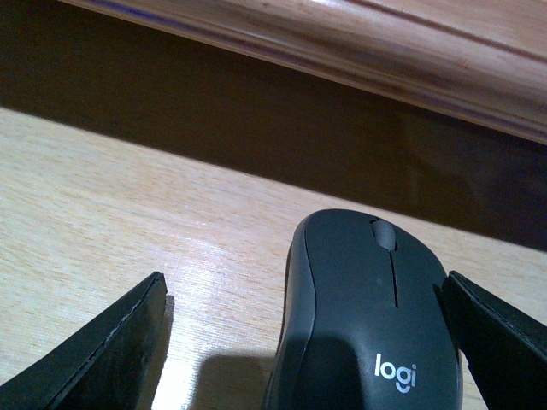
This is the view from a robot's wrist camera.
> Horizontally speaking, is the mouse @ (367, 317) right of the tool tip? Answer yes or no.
yes
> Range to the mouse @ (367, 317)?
around 9.3 cm
